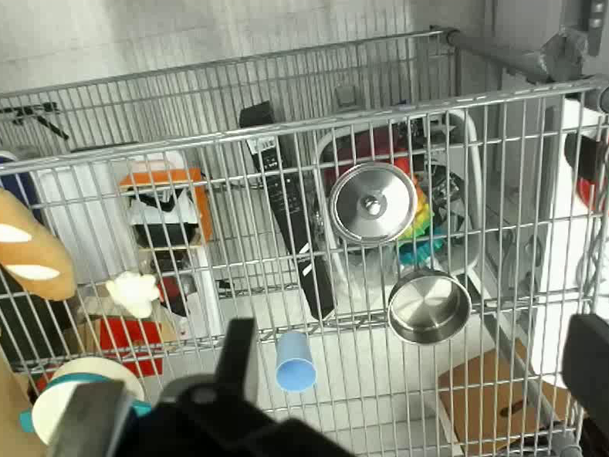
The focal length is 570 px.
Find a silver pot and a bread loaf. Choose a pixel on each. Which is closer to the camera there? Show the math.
Silver pot: pixel (430, 303), depth ~ 67.1 cm
Bread loaf: pixel (21, 244), depth ~ 57.8 cm
Compare the depths: 57.8 < 67.1
Closer to the camera: bread loaf
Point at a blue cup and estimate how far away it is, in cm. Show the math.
Position in the image: (296, 361)
Opposite edges: (296, 332), (296, 392)
Size in the image = 392 - 332 = 60 px
True size ~ 7.3 cm
Depth = focal length * true size / size in the image = 570 * 7.3 / 60 = 69.3 cm
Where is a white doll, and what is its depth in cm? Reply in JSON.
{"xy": [133, 294], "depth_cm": 62.0}
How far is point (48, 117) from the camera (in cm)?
123.1
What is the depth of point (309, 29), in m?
1.163
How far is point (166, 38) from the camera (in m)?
1.168
